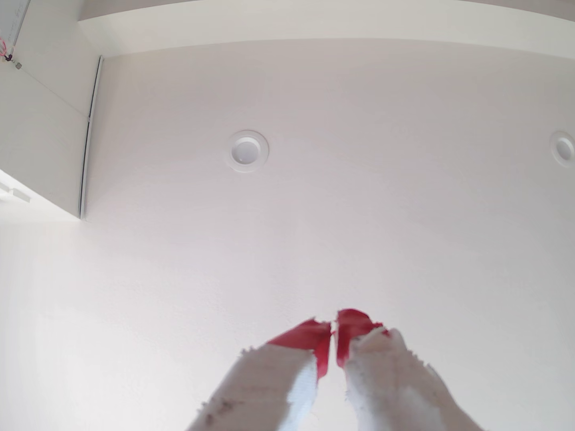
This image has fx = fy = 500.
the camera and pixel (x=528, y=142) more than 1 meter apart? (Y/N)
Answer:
N
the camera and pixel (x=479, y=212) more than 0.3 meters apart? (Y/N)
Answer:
Y
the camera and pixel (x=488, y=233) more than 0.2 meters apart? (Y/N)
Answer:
Y
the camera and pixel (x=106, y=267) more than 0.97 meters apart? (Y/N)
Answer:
N
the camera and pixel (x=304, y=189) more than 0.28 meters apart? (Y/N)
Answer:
Y
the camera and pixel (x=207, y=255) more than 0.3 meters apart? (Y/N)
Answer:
Y
